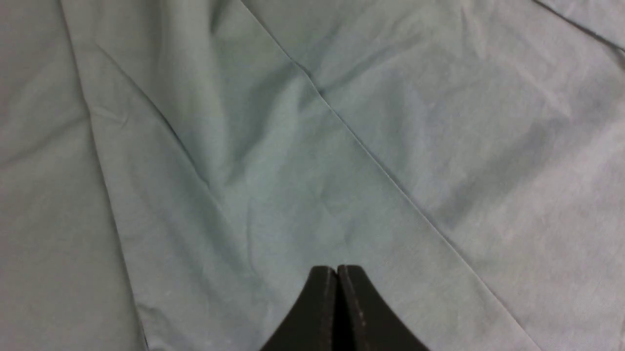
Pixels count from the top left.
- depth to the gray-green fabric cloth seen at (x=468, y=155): 30 cm.
